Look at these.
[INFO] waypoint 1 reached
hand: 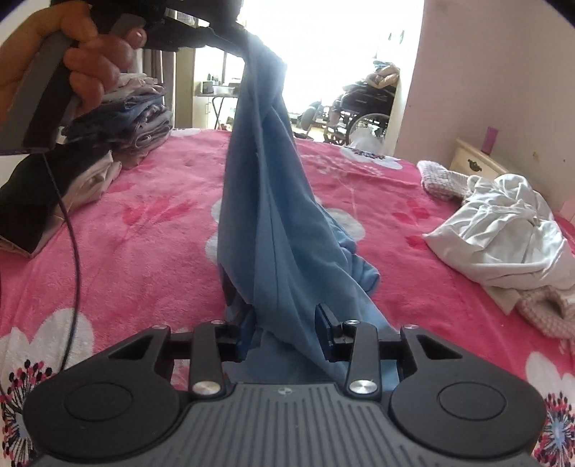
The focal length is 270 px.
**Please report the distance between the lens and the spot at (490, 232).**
~14.8 inches

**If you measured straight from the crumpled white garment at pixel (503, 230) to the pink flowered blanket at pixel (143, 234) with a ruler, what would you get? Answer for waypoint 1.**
~23.7 inches

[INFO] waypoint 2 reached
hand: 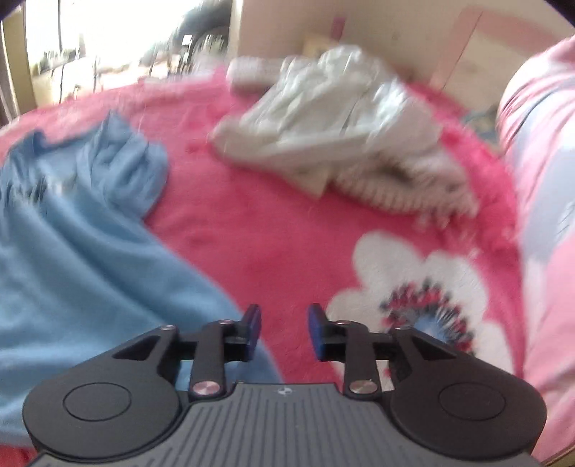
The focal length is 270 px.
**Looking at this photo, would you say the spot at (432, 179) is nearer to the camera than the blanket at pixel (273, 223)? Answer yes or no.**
no

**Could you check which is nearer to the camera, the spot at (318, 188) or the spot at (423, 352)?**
the spot at (423, 352)

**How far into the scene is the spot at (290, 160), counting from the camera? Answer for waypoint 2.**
~13.9 inches

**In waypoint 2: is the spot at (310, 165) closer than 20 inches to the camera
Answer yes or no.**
yes

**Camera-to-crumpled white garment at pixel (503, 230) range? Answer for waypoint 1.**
~14.8 inches

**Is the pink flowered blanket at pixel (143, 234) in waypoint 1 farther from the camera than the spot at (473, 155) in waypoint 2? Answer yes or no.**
no

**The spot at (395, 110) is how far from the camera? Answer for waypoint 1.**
~62.3 inches

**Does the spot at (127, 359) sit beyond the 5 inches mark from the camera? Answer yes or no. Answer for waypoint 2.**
no

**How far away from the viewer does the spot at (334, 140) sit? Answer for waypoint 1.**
~84.6 inches

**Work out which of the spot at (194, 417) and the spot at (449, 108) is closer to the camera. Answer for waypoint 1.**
the spot at (194, 417)

